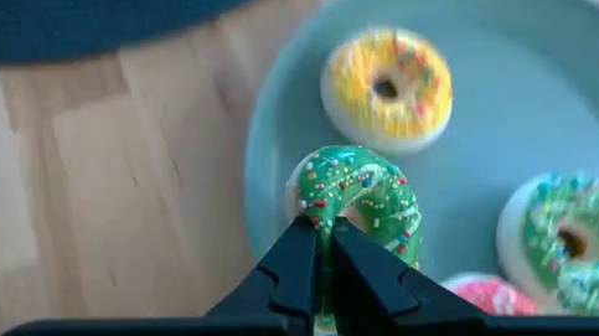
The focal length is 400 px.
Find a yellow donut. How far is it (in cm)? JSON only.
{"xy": [385, 89], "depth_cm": 15.2}
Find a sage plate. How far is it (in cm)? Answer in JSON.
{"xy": [564, 77], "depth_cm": 17.7}
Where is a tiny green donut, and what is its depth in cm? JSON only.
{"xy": [346, 182], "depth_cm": 11.2}
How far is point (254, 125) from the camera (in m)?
0.15
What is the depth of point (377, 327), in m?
0.06
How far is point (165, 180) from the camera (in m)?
0.15
